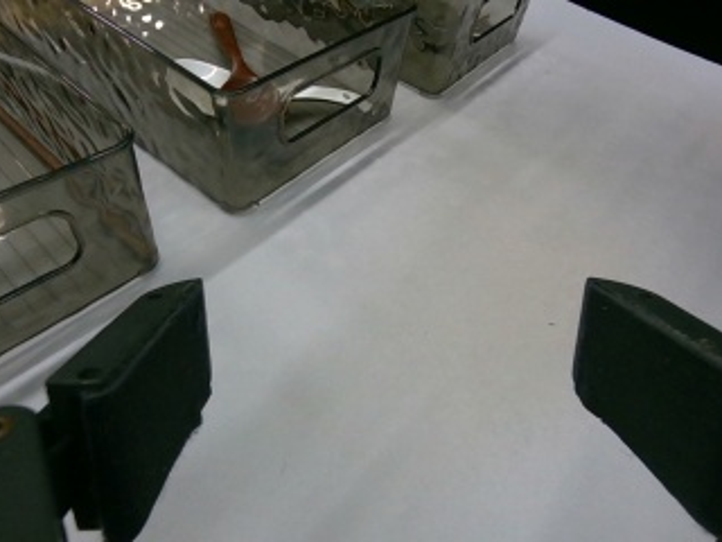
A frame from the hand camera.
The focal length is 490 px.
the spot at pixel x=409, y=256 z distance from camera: 269 millimeters.
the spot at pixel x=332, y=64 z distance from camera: 253 millimeters.
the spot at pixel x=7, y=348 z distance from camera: 200 millimeters.
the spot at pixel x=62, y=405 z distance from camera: 65 millimeters.
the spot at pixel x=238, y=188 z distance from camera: 257 millimeters.
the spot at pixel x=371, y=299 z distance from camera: 249 millimeters.
